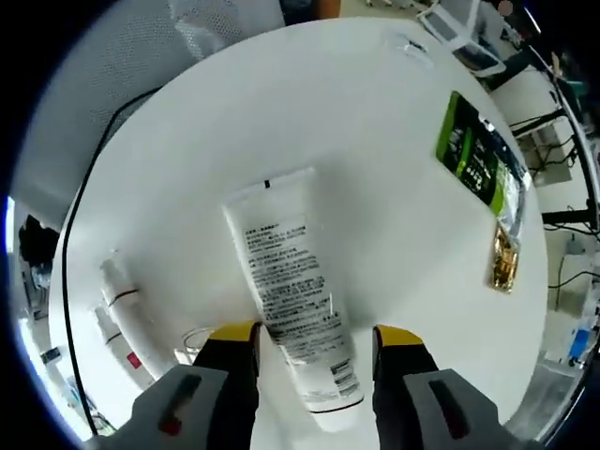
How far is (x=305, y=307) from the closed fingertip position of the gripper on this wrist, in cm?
3.6

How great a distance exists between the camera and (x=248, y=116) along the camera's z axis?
0.115 meters

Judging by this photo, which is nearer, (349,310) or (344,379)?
(344,379)

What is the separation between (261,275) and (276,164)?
67mm

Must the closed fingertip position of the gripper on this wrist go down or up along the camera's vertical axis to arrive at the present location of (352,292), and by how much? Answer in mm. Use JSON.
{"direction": "up", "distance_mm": 20}

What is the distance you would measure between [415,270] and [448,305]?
0.049m

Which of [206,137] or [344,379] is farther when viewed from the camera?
[206,137]

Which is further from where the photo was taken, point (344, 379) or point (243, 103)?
point (243, 103)

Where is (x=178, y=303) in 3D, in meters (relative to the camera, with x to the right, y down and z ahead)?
(-0.097, 0.049, 0.113)

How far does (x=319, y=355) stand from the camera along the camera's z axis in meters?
0.094

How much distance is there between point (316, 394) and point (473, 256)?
0.516 feet

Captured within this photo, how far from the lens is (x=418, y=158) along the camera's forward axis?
122mm

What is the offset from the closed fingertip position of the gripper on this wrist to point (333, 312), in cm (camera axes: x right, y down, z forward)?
(0.0, -1.3, -2.6)

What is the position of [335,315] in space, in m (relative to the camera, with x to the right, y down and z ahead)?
(0.012, 0.044, 0.101)

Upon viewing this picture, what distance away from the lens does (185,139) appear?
0.369 feet

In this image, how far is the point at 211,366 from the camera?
5.8 cm

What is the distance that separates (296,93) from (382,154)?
0.250 feet

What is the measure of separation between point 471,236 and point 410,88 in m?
0.137

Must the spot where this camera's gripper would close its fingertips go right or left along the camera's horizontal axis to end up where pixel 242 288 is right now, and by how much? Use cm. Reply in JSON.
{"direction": "left", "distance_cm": 5.5}

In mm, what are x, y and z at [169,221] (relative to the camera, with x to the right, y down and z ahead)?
(-101, -9, 113)

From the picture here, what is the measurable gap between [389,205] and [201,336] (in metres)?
0.160

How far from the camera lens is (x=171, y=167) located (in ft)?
0.368

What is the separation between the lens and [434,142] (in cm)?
12.3

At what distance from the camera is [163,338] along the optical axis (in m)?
0.112

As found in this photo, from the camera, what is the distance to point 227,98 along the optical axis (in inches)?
4.49
